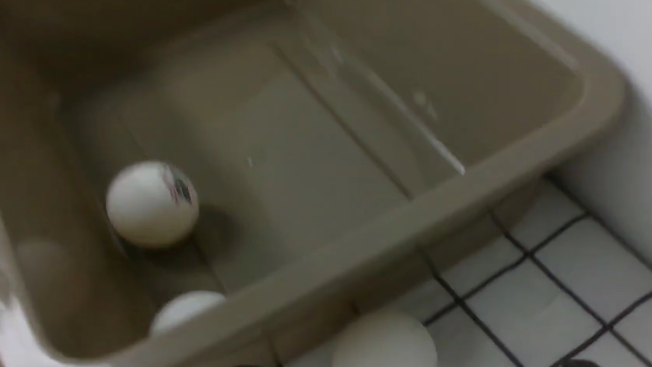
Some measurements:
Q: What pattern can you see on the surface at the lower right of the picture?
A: The surface is white with a grid of dark lines.
Q: Tell me the distance from the viewpoint to the logo ball near (151, 204).
A: About 0.324 m.
Q: depth of the spot at (348, 320)
A: About 0.297 m.
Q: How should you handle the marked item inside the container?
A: Grip gently around its middle; it may roll.
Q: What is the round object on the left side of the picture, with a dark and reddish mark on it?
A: It is a white ball with a small printed mark, resting inside the bin.
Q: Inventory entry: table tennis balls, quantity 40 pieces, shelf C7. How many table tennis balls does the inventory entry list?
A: The entry lists 40 pieces.
